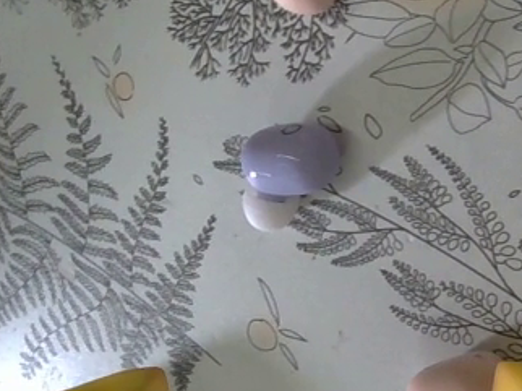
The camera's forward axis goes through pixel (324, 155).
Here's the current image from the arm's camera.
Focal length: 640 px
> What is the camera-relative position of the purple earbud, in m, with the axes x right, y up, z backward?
-0.006, -0.001, -0.129
